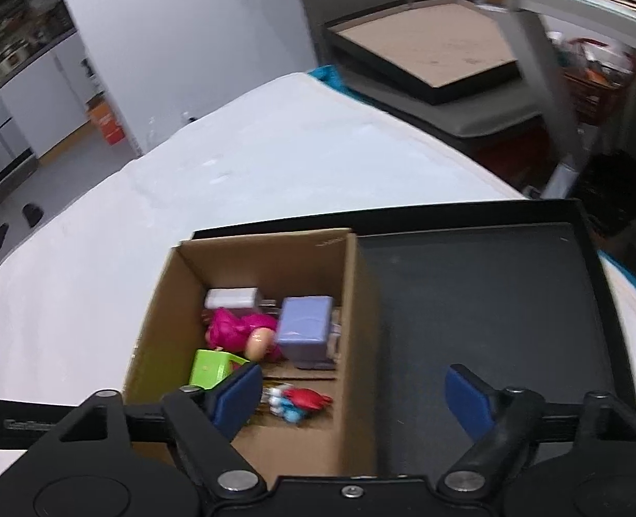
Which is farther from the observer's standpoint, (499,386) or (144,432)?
(499,386)

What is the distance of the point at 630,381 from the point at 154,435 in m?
0.30

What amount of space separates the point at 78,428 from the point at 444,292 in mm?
302

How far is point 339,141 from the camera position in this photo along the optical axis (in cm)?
51.3

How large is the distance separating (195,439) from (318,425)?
0.22m

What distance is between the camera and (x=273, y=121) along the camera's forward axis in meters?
0.60

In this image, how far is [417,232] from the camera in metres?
0.37

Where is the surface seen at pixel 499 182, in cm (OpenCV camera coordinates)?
(19.7, -8.6, 38.5)

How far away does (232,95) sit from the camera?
1531 mm

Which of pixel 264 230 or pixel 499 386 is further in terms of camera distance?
pixel 264 230

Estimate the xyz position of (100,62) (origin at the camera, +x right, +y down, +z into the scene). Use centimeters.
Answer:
(-85.5, -75.5, 117.8)

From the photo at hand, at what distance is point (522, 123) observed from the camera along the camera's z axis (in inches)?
20.86

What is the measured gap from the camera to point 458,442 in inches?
9.54

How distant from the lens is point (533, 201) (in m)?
0.32

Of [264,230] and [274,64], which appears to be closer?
[264,230]

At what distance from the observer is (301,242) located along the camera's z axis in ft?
0.94

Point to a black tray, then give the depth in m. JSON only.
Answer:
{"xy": [497, 308], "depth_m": 0.299}

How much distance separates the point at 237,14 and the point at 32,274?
128.6cm
